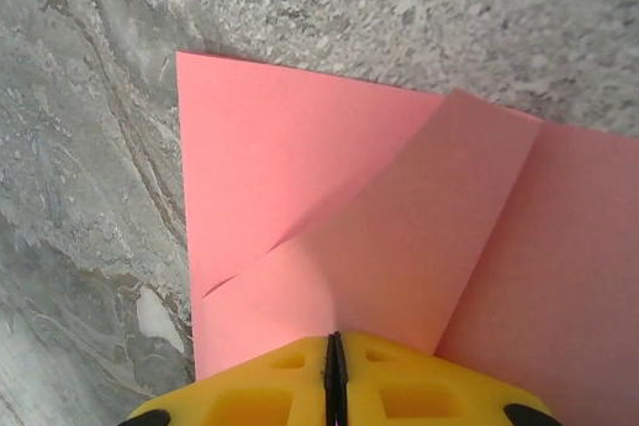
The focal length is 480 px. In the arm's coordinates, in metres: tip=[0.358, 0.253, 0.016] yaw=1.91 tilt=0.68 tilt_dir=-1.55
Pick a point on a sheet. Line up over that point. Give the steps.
Sheet: at (294, 150)
Going straight down, the gripper lands at: (342, 351)
Error right in the picture ≈ -0.008 m
Error up in the picture ≈ 0.040 m
Picture right, in the arm's axes = (cos(yaw), sin(yaw)) = (cos(1.91), sin(1.91)) = (-0.333, 0.943)
Picture up, in the arm's axes = (-sin(yaw), cos(yaw)) = (-0.943, -0.333)
Move = error right × picture right + error up × picture up = -0.008 × (-0.333, 0.943) + 0.040 × (-0.943, -0.333) = (-0.035, -0.021) m
Target = tip + move = (0.358, 0.253) + (-0.035, -0.021) = (0.323, 0.232) m
Length of the move = √((-0.035)² + (-0.021)²) = 0.041 m
Lined up before the move (within 0.02 m)? 0.041 ≥ 0.02, so no
